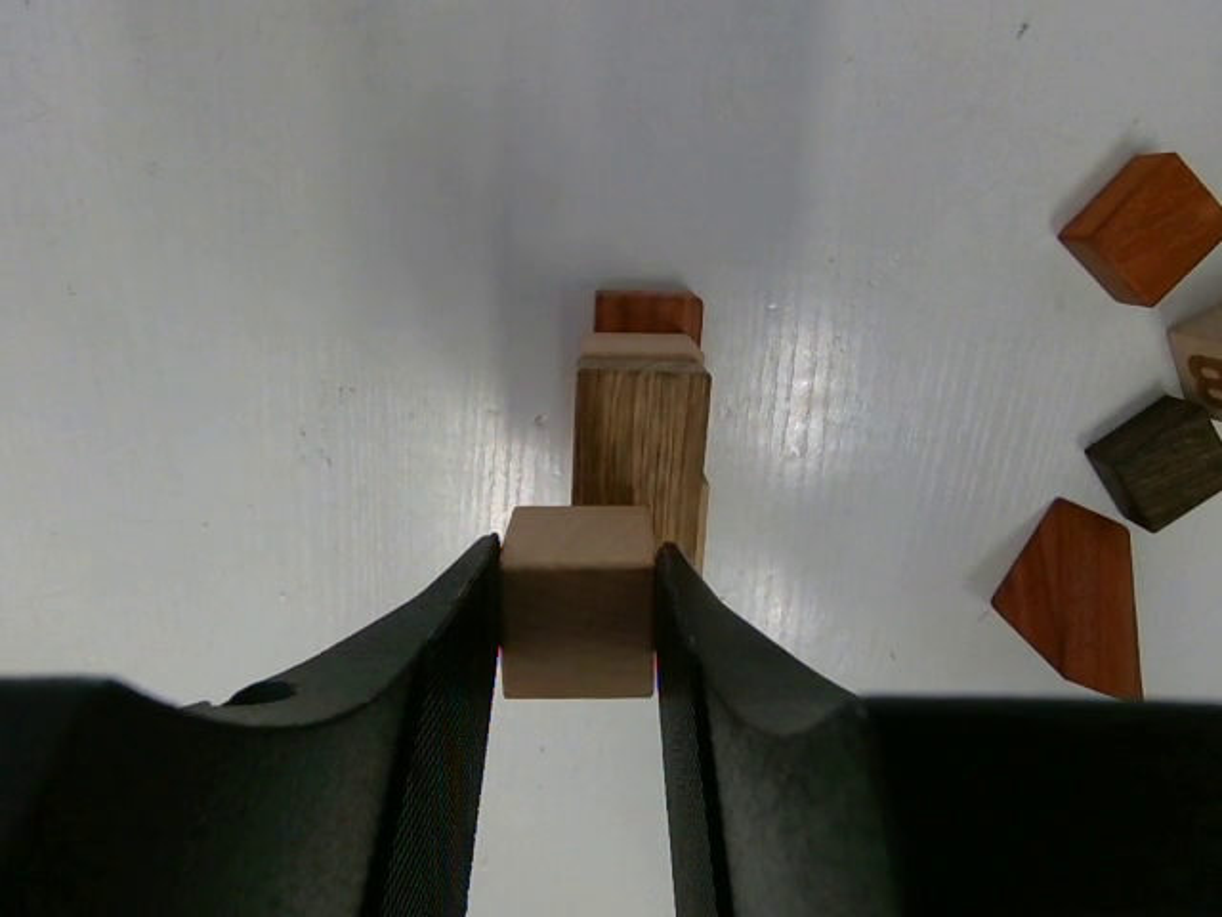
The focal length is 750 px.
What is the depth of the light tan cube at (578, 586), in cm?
14.9
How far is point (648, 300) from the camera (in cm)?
20.3
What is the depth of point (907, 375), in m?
0.224
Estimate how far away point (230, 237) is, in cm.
20.6
